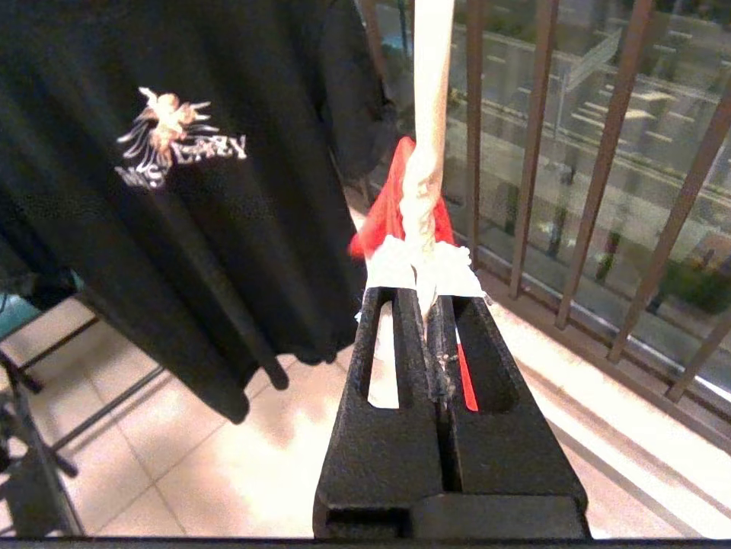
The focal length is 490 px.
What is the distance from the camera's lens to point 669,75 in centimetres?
61.9

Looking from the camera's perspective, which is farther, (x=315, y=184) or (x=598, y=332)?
(x=598, y=332)

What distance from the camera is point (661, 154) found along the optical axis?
0.697 metres

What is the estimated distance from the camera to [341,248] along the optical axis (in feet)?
2.563

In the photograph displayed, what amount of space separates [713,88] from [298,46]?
0.505 meters

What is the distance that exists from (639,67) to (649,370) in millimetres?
611

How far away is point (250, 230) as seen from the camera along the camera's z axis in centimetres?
67.3

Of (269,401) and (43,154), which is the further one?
(269,401)

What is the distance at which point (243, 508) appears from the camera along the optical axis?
1.268 m

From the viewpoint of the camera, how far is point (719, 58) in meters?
0.563

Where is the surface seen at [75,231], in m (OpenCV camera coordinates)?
(-0.336, -0.050, 0.576)

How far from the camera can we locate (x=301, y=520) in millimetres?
1221

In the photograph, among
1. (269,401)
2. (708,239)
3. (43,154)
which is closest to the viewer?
(43,154)

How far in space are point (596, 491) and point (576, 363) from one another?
0.307 m

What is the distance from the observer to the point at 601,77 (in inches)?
27.25

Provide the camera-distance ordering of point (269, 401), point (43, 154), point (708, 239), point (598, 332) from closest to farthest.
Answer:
point (43, 154) < point (708, 239) < point (598, 332) < point (269, 401)

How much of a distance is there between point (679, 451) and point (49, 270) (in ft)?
3.517

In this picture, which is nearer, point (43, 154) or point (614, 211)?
point (43, 154)

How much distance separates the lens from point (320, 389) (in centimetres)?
148.7

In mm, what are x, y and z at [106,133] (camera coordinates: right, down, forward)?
(-275, -150, 529)

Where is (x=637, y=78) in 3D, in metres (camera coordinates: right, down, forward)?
(0.371, -0.265, 0.654)

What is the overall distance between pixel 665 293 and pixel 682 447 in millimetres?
301

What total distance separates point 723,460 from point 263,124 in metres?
0.966
